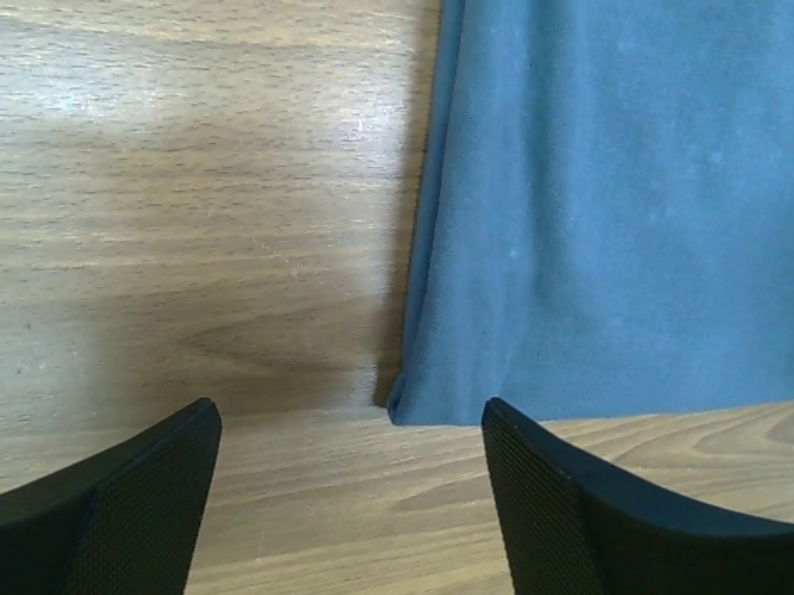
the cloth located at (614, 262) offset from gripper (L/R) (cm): right by 9.4
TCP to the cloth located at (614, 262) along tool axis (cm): 6.5
